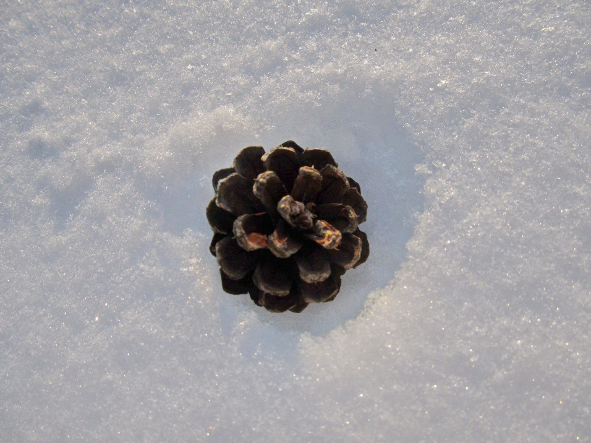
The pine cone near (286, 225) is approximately 4.3cm in width.
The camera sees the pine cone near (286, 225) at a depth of 15.8cm.
